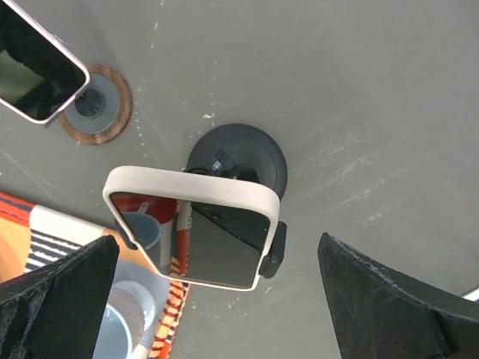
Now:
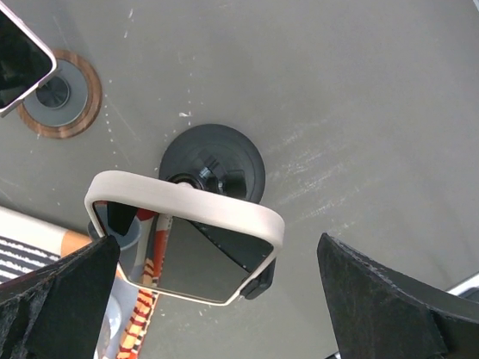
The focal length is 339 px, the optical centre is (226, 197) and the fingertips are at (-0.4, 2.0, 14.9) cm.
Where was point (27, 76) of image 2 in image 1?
[70, 90]
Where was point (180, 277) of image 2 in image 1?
[206, 267]
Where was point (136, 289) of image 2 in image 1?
[168, 282]
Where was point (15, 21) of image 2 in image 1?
[53, 41]
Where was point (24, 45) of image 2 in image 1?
[63, 63]
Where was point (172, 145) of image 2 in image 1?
[197, 146]
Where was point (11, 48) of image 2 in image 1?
[56, 67]
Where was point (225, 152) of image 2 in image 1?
[246, 149]
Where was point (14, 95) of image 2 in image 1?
[56, 108]
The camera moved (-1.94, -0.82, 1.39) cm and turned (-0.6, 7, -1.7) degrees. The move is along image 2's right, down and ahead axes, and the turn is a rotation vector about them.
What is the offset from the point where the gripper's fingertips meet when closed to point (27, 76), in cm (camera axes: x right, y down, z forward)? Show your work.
Same point in image 1: (70, 90)
Lens distortion: small
Corrected for the turn = (70, 90) rotated by (0.6, -7, 1.7) degrees = (20, 73)
Disparity in x = 20 - 27 = -7 px, too small to triangulate
Estimated depth ≈ 28.1 cm
Right of the camera ≈ -16.7 cm
Down from the camera ≈ -10.2 cm
From the fingertips = (right, down, depth) - fingertips = (-16.7, -10.2, 28.1) - (-0.4, 2.0, 14.9) = (-16.3, -12.2, 13.2) cm
Between the fingers? no
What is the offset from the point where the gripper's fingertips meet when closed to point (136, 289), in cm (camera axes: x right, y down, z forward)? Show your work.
Same point in image 1: (168, 282)
Lens distortion: small
Corrected for the turn = (168, 282) rotated by (0.6, -7, 1.7) degrees = (122, 278)
Disparity in x = 122 - 136 = -14 px
Pixels from centre = 122 - 226 = -104 px
Depth = (focal length · move right - pixels from centre · move ahead) / disparity = (339 · (-1.94) - (-104) · 1.39) / (-14) = (-657.66 - (-144.56)) / (-14) = -513.1 / (-14) = 36.6 cm
Right of the camera = (x - centre x) · depth / focal length = (136 - 226) · 36.6 / 339 = -9.7 cm
Down from the camera = (y - centre y) · depth / focal length = (289 - 197) · 36.6 / 339 = 9.9 cm
From the fingertips = (right, down, depth) - fingertips = (-9.7, 9.9, 36.6) - (-0.4, 2.0, 14.9) = (-9.3, 7.9, 21.7) cm
Between the fingers? no
